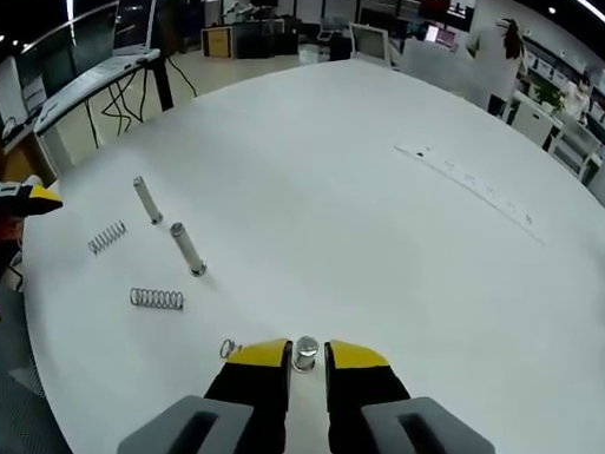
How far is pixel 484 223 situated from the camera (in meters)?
0.271

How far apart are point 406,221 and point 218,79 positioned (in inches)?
145.69

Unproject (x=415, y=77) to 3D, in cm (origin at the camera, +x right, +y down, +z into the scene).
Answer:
(50.8, -68.0, 89.8)

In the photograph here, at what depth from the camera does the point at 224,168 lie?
1.029 ft

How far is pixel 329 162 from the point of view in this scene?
32.8cm

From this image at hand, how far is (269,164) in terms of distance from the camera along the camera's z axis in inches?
12.57

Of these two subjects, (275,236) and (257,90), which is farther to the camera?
(257,90)

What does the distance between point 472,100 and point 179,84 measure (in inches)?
147.71

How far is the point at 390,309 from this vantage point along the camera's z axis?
0.641 ft

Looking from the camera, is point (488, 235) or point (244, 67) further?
point (244, 67)

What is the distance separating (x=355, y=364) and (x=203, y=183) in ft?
0.903

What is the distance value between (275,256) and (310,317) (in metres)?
0.066

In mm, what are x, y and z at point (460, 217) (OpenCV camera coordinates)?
(202, -13, 274)

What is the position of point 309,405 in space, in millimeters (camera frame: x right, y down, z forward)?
(5, 126, 144)

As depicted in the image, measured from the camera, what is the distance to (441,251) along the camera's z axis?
23.8 cm

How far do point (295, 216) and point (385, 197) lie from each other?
11.3cm

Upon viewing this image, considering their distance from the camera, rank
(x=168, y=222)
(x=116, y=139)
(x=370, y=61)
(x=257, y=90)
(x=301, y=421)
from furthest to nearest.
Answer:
(x=370, y=61), (x=257, y=90), (x=116, y=139), (x=168, y=222), (x=301, y=421)

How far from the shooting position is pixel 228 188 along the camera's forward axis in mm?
287

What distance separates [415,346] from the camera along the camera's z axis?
0.173 metres

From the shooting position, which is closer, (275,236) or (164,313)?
(164,313)

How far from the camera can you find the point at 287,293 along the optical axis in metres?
0.203

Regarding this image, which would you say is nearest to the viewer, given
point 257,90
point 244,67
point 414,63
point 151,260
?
point 151,260

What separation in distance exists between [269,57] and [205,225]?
5.102 meters
